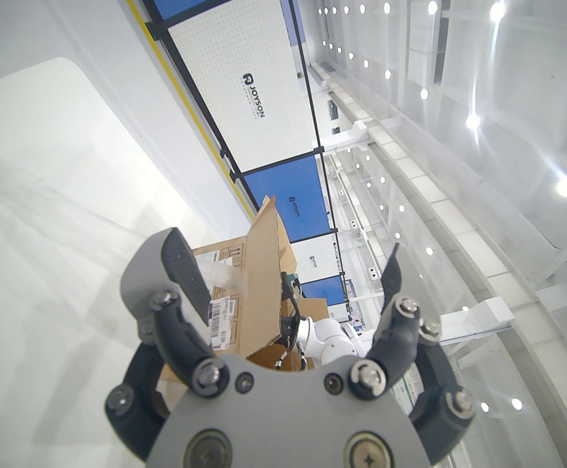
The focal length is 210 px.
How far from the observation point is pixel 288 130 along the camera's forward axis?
7.541 ft

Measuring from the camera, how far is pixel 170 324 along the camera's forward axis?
0.225 ft

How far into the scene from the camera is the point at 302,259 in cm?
399.5

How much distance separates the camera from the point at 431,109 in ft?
15.375

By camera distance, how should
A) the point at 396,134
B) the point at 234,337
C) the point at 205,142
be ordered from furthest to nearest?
the point at 396,134, the point at 205,142, the point at 234,337

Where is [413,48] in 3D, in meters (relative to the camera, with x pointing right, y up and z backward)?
(2.753, 4.136, -4.383)

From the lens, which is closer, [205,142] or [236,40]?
[236,40]

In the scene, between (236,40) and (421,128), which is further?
(421,128)

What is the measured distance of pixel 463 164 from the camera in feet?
14.120

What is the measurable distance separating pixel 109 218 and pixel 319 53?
33.148 feet

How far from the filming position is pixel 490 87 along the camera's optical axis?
127.21 inches

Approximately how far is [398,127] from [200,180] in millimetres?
6055

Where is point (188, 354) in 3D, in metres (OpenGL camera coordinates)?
(-0.031, -0.037, -0.064)

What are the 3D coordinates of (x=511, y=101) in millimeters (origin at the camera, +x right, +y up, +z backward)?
(3527, 2104, -2975)

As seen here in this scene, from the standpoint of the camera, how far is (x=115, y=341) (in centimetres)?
28.7

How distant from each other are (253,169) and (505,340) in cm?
556.3

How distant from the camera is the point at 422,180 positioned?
5254mm

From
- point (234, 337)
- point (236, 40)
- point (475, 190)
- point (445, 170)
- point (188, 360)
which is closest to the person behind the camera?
point (188, 360)

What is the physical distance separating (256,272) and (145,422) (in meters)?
0.278

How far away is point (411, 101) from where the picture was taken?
17.065 feet

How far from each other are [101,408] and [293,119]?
246.3 centimetres

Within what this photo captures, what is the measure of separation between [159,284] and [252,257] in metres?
0.291

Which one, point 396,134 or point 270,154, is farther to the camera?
point 396,134
